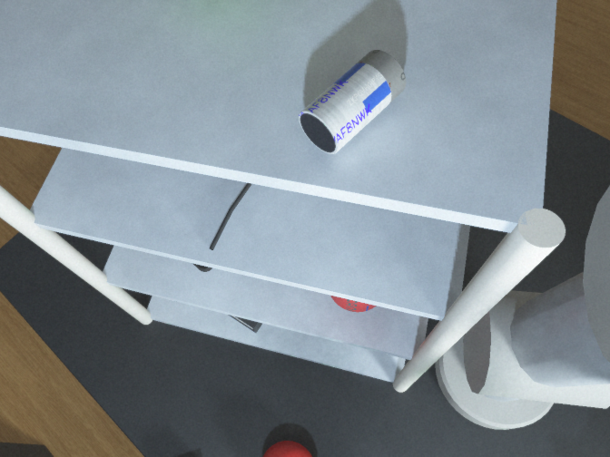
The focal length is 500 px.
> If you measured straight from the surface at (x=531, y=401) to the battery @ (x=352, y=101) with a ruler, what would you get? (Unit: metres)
0.539 meters
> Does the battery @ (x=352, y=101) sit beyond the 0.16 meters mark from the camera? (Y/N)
Y
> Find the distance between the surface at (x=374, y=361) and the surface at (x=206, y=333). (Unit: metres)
0.237 meters
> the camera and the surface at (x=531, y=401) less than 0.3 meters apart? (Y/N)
N
